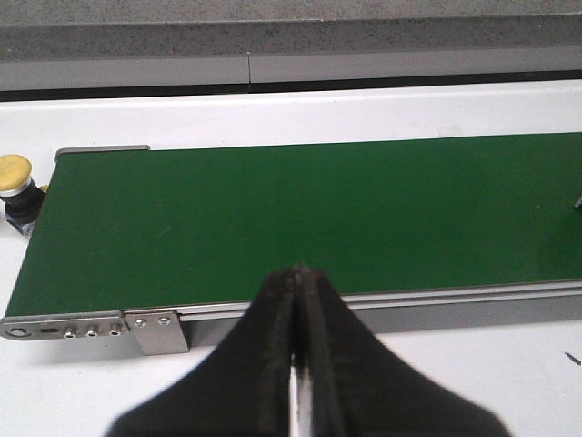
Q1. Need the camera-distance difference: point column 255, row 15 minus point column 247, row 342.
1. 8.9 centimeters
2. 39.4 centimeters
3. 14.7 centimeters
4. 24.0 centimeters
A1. 2. 39.4 centimeters

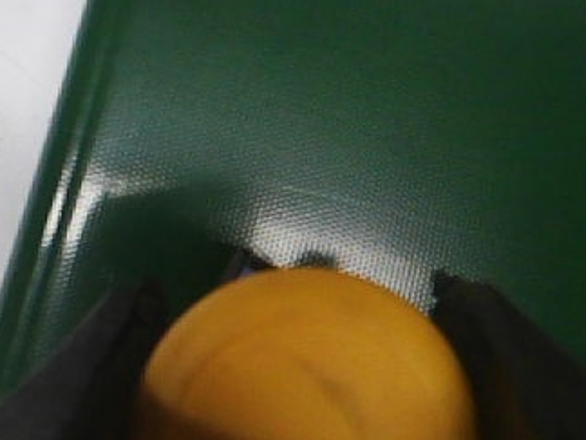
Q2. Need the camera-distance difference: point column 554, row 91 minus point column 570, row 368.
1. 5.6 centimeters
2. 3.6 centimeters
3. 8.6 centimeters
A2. 3. 8.6 centimeters

